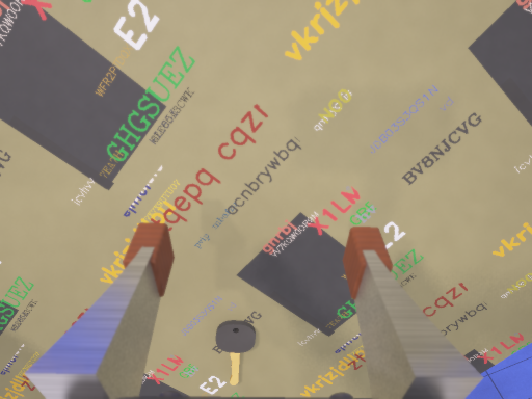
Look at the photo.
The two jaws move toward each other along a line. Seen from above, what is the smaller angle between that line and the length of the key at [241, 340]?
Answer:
around 87 degrees
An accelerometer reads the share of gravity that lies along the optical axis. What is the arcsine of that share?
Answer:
around 64 degrees
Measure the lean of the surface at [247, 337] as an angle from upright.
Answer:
around 90 degrees
